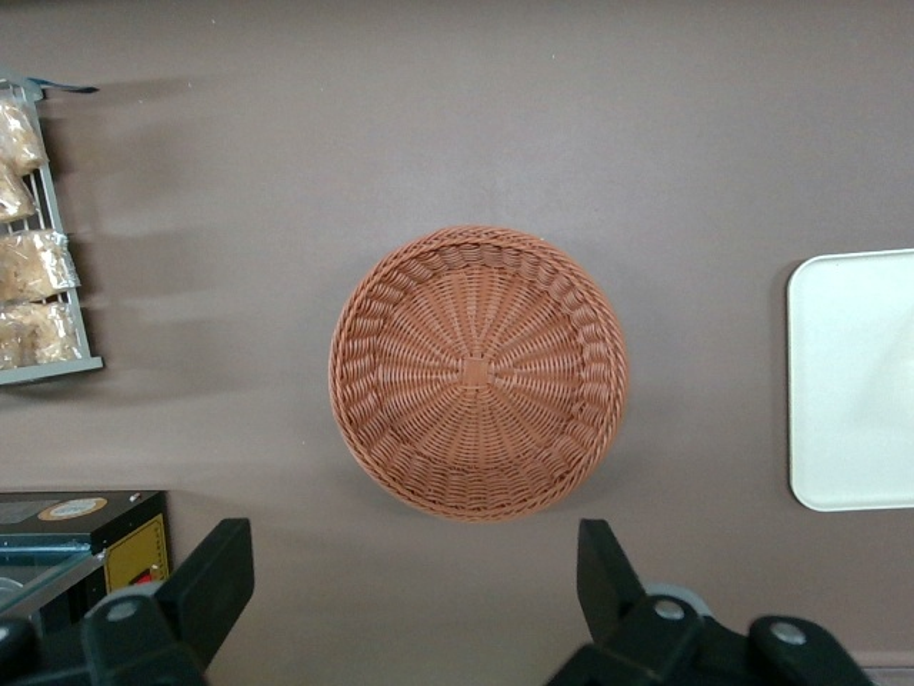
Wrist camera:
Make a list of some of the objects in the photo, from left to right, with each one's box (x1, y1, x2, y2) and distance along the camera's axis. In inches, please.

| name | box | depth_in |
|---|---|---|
| gray wire rack | [0, 67, 103, 386] | 23.2 |
| plastic-wrapped food package | [0, 230, 79, 302] | 22.8 |
| black and yellow box | [0, 490, 171, 633] | 20.4 |
| plastic-wrapped food package | [0, 302, 81, 366] | 22.9 |
| plastic-wrapped food package | [0, 316, 29, 370] | 22.5 |
| round wicker basket | [330, 226, 627, 522] | 22.7 |
| white plastic tray | [788, 250, 914, 512] | 21.9 |

